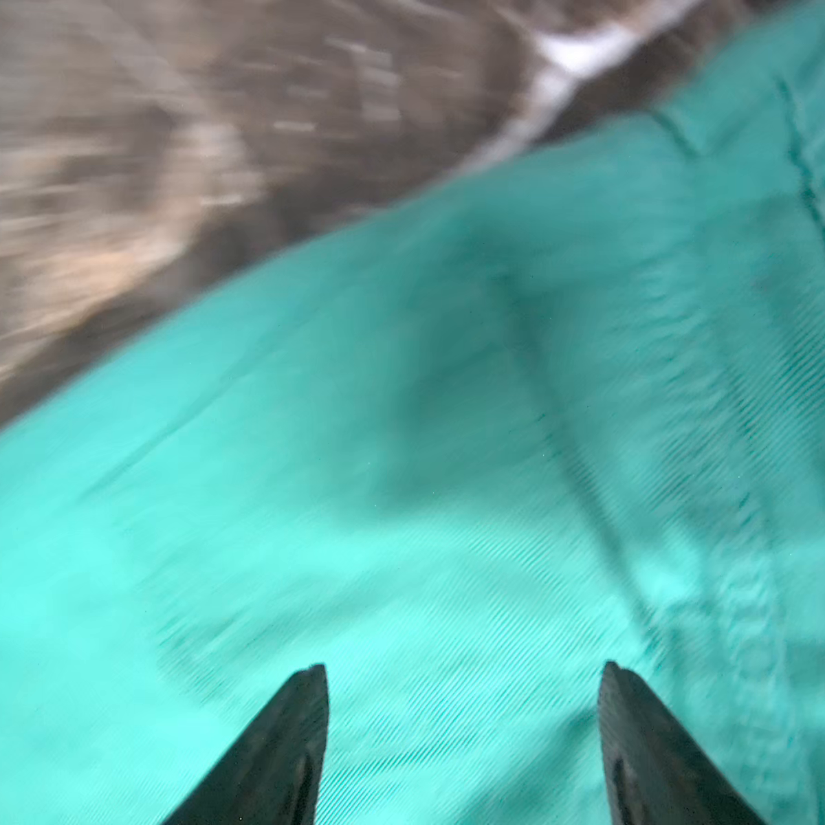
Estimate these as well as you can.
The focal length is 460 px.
**Question:** how far are the fingertips from the teal cloth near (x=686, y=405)?
**Answer:** Roughly 0.082 meters.

